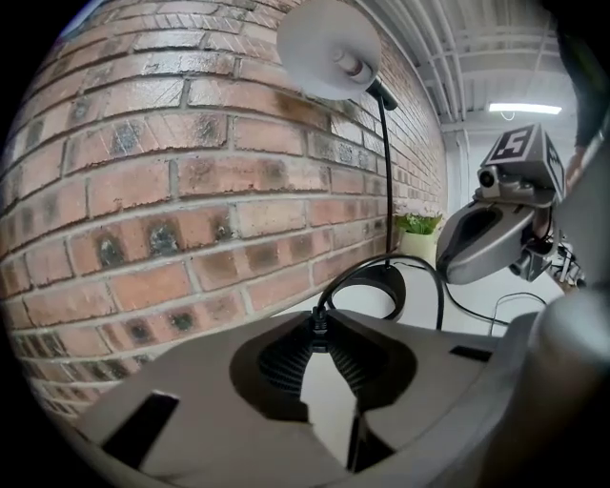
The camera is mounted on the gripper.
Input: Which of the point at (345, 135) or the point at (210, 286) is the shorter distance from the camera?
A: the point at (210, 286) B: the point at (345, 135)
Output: A: the point at (210, 286)
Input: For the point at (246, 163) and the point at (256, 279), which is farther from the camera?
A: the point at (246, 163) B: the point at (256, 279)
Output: B: the point at (256, 279)
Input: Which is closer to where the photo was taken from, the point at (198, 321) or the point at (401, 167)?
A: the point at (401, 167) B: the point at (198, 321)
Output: B: the point at (198, 321)
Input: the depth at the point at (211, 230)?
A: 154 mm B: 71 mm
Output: A: 154 mm
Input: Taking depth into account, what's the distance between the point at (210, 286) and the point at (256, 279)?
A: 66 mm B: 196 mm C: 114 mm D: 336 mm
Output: A: 66 mm
